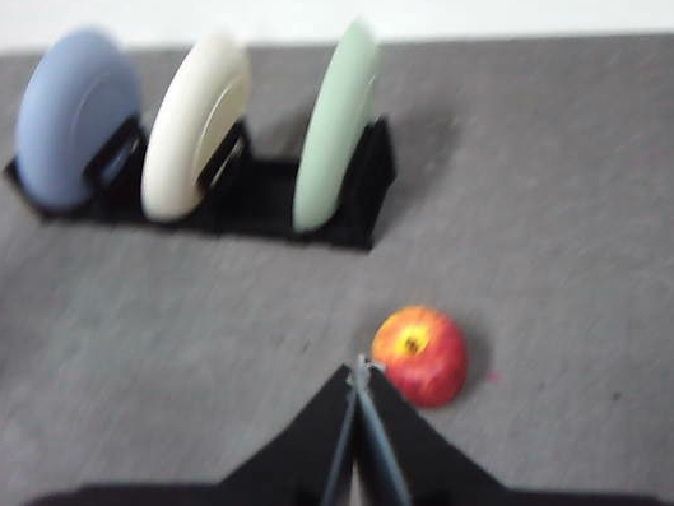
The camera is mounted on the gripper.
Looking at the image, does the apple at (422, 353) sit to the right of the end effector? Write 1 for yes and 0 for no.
1
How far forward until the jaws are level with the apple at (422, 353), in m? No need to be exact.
0.24
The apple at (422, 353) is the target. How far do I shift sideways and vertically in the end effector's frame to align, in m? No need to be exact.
0.04 to the right / 0.13 down
